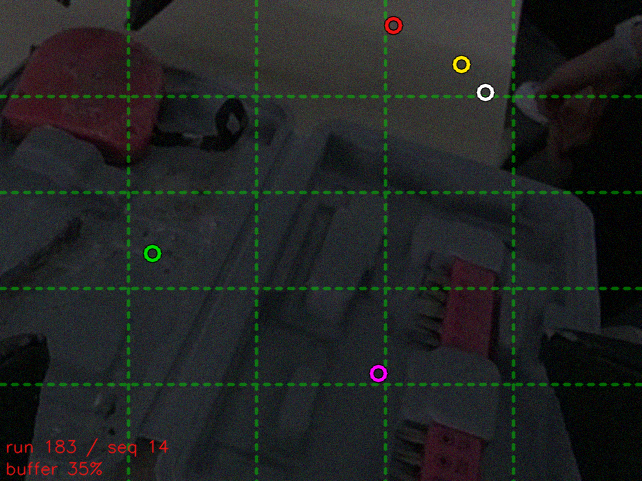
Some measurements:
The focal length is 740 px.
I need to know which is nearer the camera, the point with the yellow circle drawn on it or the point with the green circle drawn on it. point with the green circle drawn on it
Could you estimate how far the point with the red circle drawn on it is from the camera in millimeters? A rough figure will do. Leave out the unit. 465
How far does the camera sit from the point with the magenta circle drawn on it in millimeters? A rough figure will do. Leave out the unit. 243
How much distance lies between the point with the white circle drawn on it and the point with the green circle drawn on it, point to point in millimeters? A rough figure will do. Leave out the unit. 234
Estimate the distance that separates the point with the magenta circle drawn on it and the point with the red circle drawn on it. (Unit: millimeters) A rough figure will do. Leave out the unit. 282
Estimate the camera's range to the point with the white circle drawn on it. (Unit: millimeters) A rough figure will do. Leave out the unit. 423
